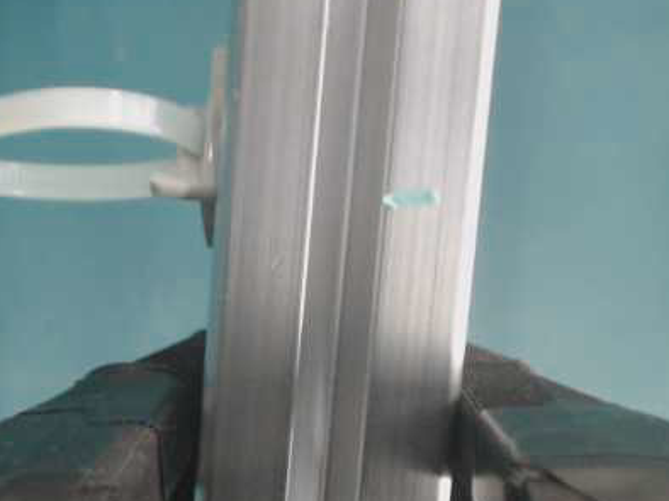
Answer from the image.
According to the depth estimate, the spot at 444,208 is 4.8 inches from the camera.
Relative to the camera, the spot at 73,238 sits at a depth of 17.9 inches.
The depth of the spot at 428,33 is 4.8 inches.
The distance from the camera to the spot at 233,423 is 4.8 inches.
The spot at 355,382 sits 4.9 inches from the camera.
